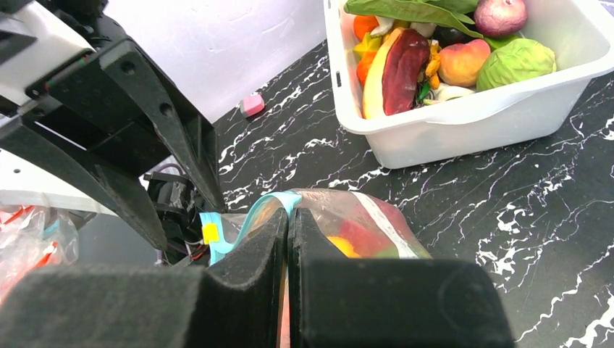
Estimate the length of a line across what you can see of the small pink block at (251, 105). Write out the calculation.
Physical size ~ 5.7 cm
Edges: (240, 111), (263, 99)
Size in the image = sqrt((263 - 240)**2 + (111 - 99)**2) = 26 px
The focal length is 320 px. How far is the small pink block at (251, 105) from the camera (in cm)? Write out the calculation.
Distance from the camera = focal length * physical size / size in the image = 320 * 5.7 / 26 = 70.2 cm
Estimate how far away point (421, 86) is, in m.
0.497
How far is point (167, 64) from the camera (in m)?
0.659
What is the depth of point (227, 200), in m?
0.606
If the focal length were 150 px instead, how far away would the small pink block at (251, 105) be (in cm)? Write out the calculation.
Distance from the camera = focal length * physical size / size in the image = 150 * 5.7 / 26 = 32.9 cm
